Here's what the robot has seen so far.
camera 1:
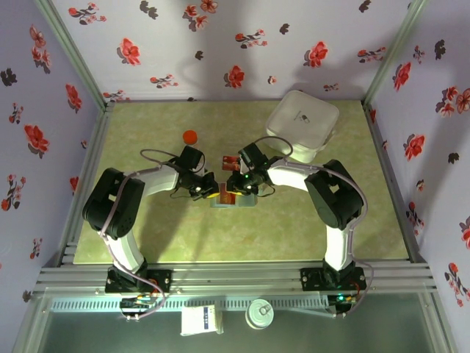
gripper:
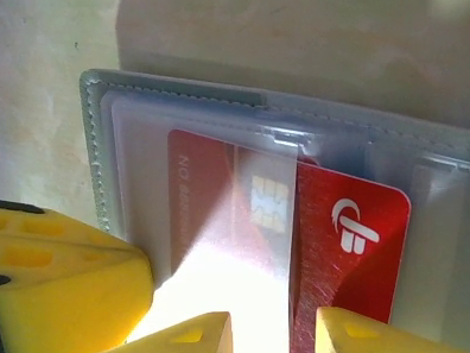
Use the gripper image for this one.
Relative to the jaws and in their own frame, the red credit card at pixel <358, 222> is 15 mm to the right, 25 mm up and 1 mm forward.
